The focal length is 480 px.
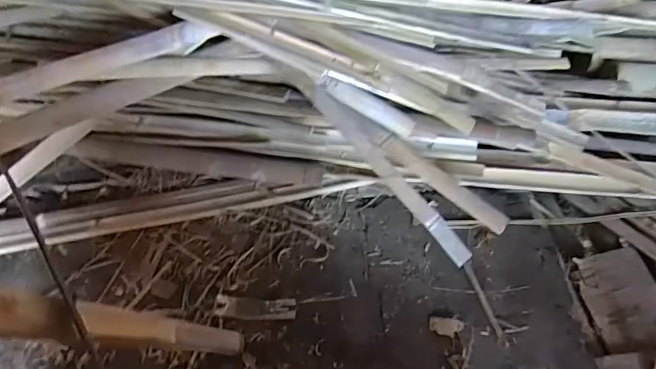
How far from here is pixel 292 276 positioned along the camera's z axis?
87.4 cm

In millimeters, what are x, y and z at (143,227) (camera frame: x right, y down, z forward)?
(-352, 81, 904)

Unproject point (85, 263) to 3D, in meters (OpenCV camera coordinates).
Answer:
(-0.461, 0.149, 0.902)

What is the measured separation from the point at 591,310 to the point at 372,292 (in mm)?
410

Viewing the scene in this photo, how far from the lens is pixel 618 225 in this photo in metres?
0.965

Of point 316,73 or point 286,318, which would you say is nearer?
point 316,73

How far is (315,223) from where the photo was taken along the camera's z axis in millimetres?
944

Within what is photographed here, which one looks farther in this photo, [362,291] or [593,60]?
[593,60]

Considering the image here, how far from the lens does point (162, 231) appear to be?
90.4 cm

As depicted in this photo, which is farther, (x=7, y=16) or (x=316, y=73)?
(x=7, y=16)

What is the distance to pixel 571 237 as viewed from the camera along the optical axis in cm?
96.1

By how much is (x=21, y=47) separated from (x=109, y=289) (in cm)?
48.9

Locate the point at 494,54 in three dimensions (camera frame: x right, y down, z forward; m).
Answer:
(0.337, -0.264, 0.964)

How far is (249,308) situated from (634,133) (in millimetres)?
912

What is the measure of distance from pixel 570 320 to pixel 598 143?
0.407 m

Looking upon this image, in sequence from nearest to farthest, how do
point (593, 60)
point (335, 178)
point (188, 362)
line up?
point (188, 362)
point (335, 178)
point (593, 60)

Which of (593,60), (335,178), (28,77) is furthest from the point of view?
(593,60)

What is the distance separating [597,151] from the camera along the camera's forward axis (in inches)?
40.41

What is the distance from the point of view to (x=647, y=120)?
1097mm

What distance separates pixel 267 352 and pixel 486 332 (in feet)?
1.245

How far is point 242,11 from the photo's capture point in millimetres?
750

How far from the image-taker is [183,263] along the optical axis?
2.879 ft

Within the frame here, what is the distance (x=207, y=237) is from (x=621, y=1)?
4.301ft
